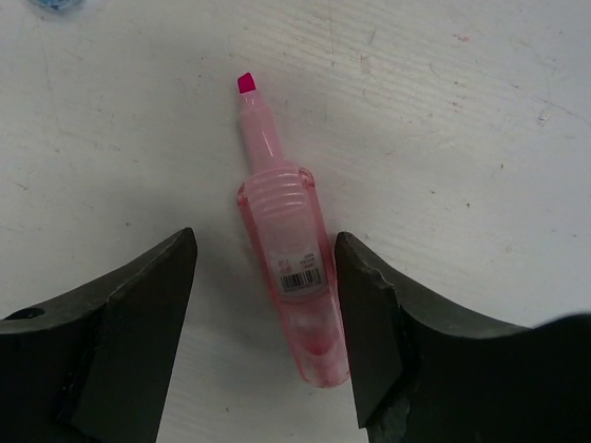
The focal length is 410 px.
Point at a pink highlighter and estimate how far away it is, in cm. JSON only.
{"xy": [278, 200], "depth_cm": 13.8}
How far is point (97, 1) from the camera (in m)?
0.133
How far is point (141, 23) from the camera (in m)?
0.135
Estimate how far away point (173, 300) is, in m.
0.122
